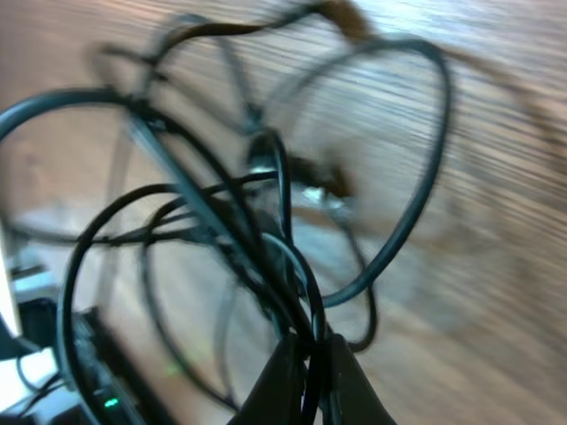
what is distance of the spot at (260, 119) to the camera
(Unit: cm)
19.9 cm
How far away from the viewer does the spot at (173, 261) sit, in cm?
31.1 cm
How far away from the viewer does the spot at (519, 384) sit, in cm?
13.1 cm
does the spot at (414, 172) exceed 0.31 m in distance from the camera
nope
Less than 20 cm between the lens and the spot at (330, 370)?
yep
